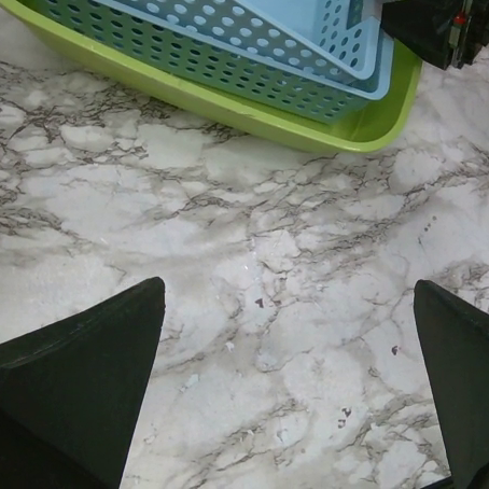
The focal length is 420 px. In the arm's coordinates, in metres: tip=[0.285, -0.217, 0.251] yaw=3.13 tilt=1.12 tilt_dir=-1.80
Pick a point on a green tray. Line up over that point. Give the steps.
Green tray: at (369, 128)
Spot straight below the gripper: (189, 308)
Error right in the picture ≈ 0.157 m
Error up in the picture ≈ 0.174 m
Picture right, in the arm's axes = (cos(yaw), sin(yaw)) = (cos(3.13), sin(3.13)) = (-1.000, 0.012)
Picture up, in the arm's axes = (-sin(yaw), cos(yaw)) = (-0.012, -1.000)
Move = error right × picture right + error up × picture up = 0.157 × (-1.000, 0.012) + 0.174 × (-0.012, -1.000) = (-0.159, -0.172) m
New position = tip + move = (0.285, -0.217) + (-0.159, -0.172) = (0.126, -0.389) m
Length of the move = √((-0.159)² + (-0.172)²) = 0.234 m
Lined up before the move (within 0.02 m)? 0.234 ≥ 0.02, so no
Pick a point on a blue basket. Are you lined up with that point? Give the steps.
Blue basket: at (311, 21)
Spot straight below the gripper: (189, 308)
Error right in the picture ≈ 0.100 m
Error up in the picture ≈ 0.284 m
Picture right, in the arm's axes = (cos(yaw), sin(yaw)) = (cos(3.13), sin(3.13)) = (-1.000, 0.012)
Picture up, in the arm's axes = (-sin(yaw), cos(yaw)) = (-0.012, -1.000)
Move = error right × picture right + error up × picture up = 0.100 × (-1.000, 0.012) + 0.284 × (-0.012, -1.000) = (-0.103, -0.283) m
New position = tip + move = (0.285, -0.217) + (-0.103, -0.283) = (0.182, -0.500) m
Length of the move = √((-0.103)² + (-0.283)²) = 0.301 m
Lined up (within 0.02 m)? 0.301 ≥ 0.02, so no
